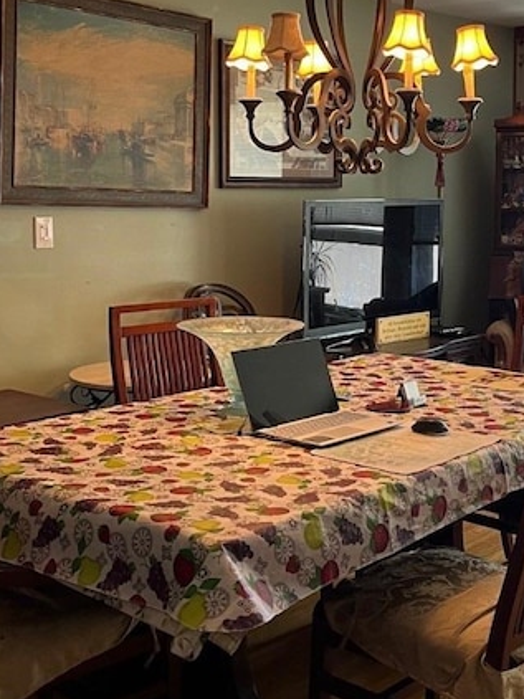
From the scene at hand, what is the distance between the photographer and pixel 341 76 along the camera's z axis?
2.68 m

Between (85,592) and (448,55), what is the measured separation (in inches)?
172

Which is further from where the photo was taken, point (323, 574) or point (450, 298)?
point (450, 298)

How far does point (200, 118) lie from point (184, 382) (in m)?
1.52

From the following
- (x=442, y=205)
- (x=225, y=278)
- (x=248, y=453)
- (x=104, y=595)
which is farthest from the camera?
(x=442, y=205)

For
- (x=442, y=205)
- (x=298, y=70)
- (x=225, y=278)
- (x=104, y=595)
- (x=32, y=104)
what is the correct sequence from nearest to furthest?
(x=104, y=595) → (x=298, y=70) → (x=32, y=104) → (x=225, y=278) → (x=442, y=205)

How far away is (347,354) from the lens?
474 cm

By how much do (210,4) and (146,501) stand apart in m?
2.92

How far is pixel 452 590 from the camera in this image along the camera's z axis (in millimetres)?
2300

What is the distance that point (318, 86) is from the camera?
9.23ft

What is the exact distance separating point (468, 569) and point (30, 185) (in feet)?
7.16

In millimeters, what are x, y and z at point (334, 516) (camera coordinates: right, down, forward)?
(137, 304, 1977)

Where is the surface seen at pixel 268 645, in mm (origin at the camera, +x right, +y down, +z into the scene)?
(27, 857, 3206)

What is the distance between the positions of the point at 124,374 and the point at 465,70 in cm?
134

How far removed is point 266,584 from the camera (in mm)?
1853

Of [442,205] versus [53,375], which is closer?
[53,375]

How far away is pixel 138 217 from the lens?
421 centimetres

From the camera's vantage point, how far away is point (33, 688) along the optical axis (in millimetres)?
2110

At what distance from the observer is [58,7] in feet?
12.4

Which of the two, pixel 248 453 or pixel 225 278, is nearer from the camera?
pixel 248 453

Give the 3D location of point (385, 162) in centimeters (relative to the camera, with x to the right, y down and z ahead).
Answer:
(64, -97, 534)

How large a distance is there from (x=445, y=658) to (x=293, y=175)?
302 centimetres

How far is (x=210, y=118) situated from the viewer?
4399mm
